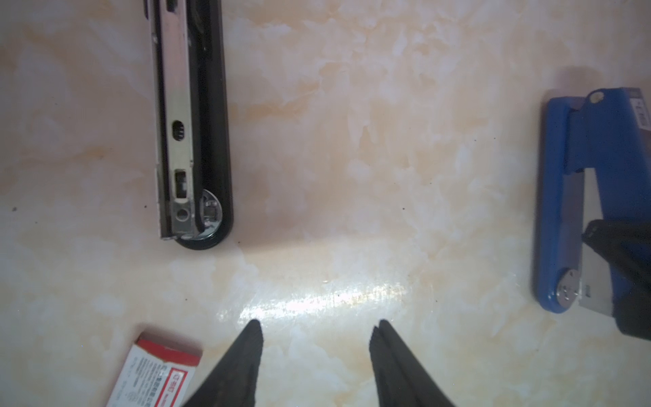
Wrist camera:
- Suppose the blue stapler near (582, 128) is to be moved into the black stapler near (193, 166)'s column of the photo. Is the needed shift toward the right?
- no
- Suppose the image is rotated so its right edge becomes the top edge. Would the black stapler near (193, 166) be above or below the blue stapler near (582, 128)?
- below
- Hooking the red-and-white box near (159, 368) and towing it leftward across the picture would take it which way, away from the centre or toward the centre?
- away from the centre
